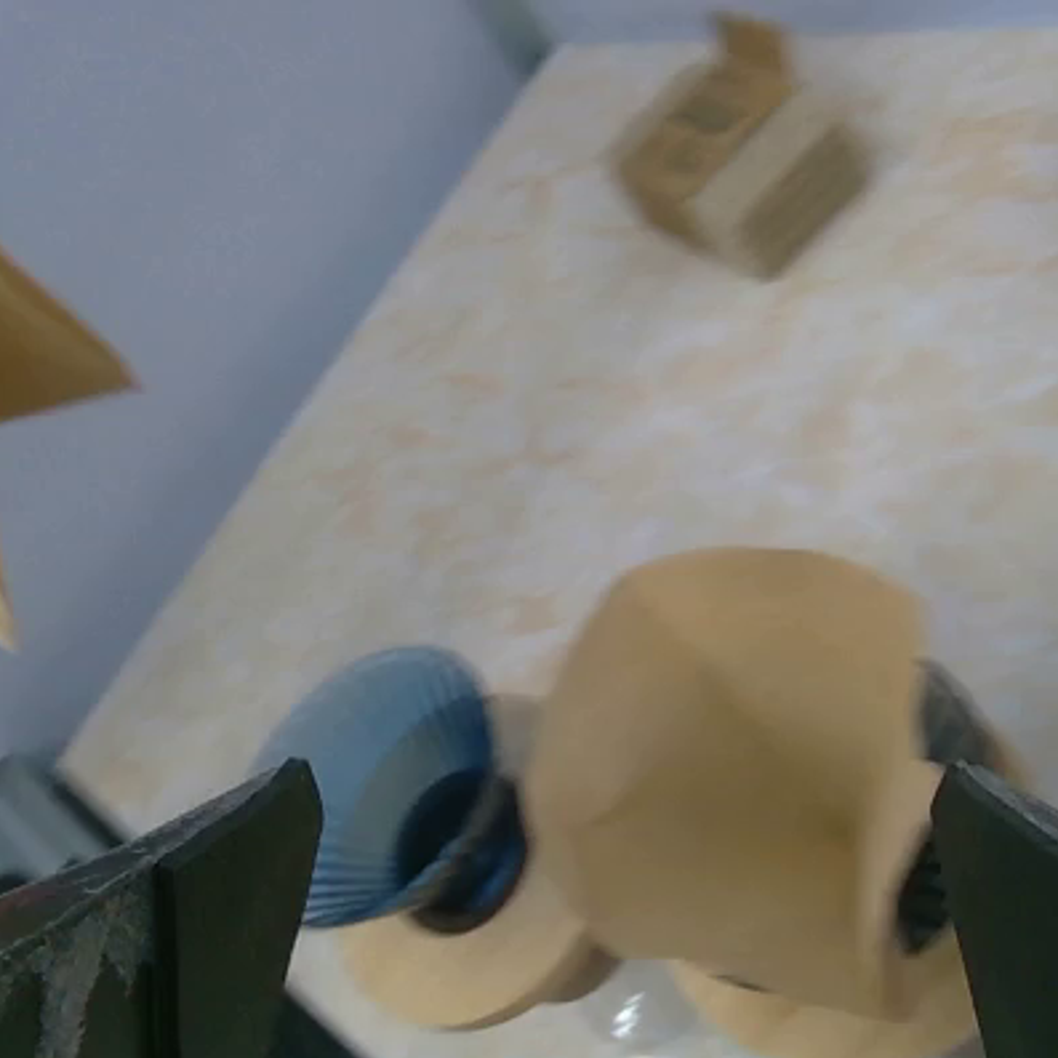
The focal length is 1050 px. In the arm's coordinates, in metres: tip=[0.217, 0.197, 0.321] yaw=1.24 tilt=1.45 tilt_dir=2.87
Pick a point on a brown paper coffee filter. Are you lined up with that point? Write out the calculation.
Brown paper coffee filter: at (726, 731)
Where the gripper would land if lowered straight down: (808, 944)
Error right in the image ≈ -0.025 m
Error up in the image ≈ 0.066 m
Image right, in the arm's axes = (cos(yaw), sin(yaw)) = (cos(1.24), sin(1.24)) = (0.325, 0.946)
Image up, in the arm's axes = (-sin(yaw), cos(yaw)) = (-0.946, 0.325)
Move = error right × image right + error up × image up = -0.025 × (0.325, 0.946) + 0.066 × (-0.946, 0.325) = (-0.071, -0.002) m
Target = tip + move = (0.217, 0.197) + (-0.071, -0.002) = (0.146, 0.195) m
Distance to move = √((-0.071)² + (-0.002)²) = 0.071 m
Lined up (within 0.02 m)? 0.071 ≥ 0.02, so no
